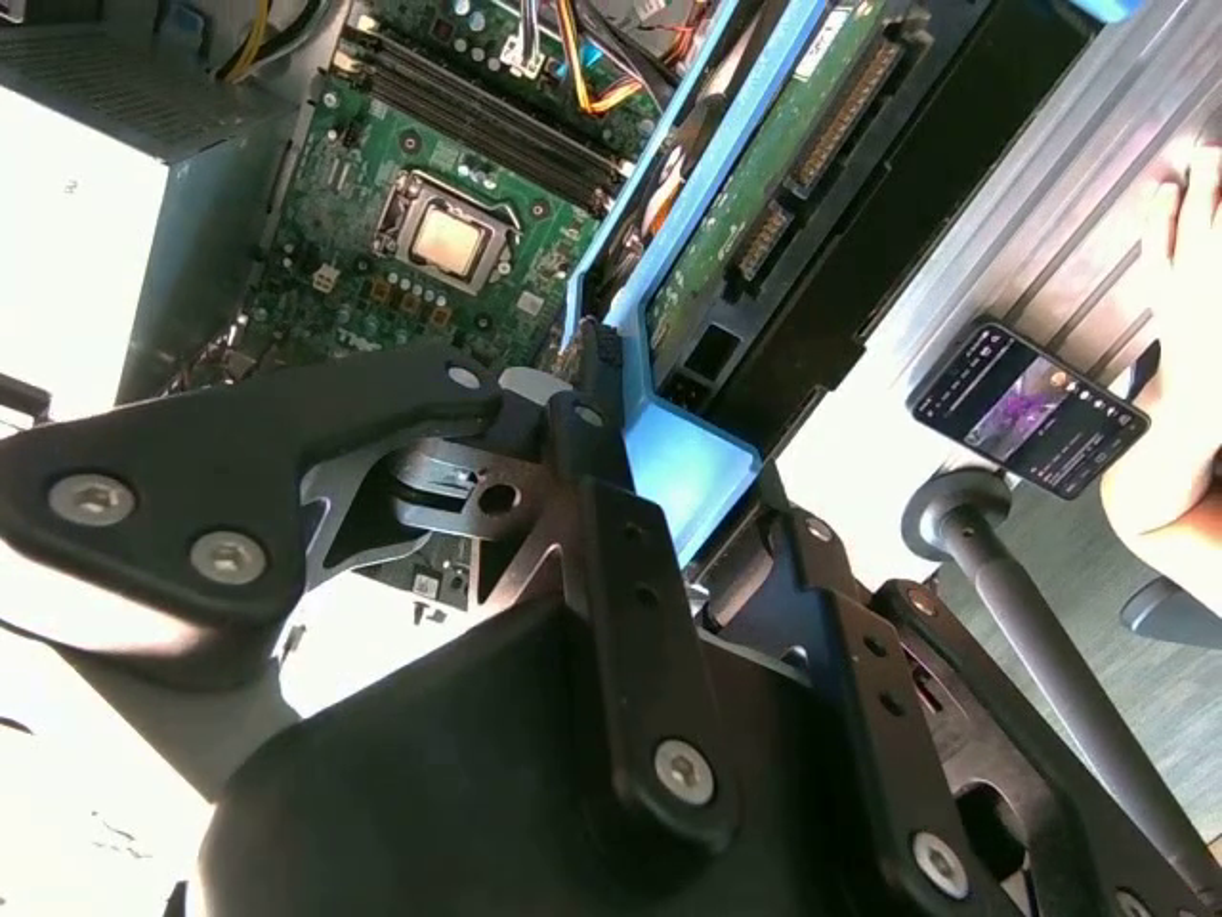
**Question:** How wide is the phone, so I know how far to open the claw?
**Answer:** 7.8 cm

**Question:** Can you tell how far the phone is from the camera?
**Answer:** 49.2 cm

